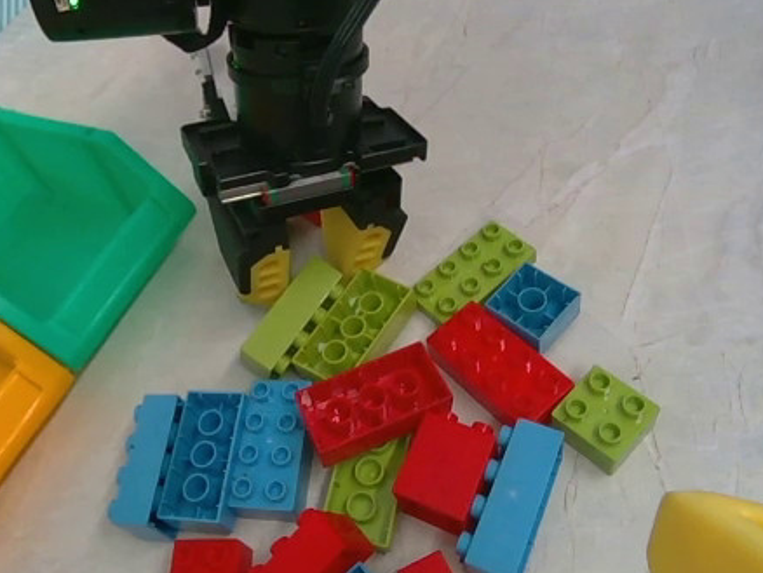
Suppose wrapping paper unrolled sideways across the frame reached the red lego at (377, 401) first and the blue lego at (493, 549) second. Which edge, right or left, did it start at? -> left
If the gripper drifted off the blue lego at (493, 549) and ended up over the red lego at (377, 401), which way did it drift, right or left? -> left
